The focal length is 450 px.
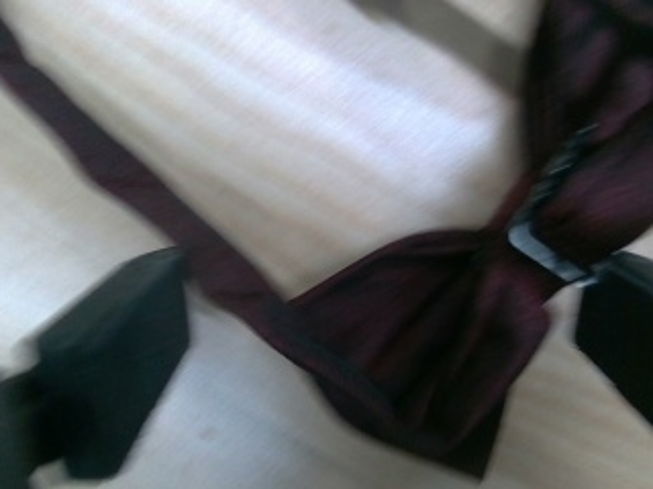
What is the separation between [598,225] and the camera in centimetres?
8.4

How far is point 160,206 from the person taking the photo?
3.98 inches

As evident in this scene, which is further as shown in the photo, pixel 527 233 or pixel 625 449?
pixel 625 449

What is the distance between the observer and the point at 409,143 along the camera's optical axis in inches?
4.14

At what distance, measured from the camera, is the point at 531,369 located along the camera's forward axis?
0.369 feet

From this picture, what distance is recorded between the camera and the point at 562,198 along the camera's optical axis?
0.085 m

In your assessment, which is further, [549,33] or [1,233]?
[1,233]

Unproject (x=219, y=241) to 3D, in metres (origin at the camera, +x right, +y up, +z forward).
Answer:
(-0.024, 0.001, 0.102)

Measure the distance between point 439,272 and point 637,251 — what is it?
5.2 cm

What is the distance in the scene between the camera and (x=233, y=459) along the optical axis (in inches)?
4.69

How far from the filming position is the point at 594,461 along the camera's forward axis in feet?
0.375

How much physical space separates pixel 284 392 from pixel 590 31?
100 millimetres

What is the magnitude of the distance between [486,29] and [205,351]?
0.326 feet

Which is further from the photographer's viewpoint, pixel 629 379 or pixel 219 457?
pixel 219 457

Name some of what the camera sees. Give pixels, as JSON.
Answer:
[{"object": "dark red bow tie", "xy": [445, 337]}]

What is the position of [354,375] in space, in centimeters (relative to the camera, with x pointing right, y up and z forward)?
(0.6, -2.9, 9.8)

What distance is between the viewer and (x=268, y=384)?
0.106 m

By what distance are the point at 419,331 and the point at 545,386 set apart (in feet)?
0.143
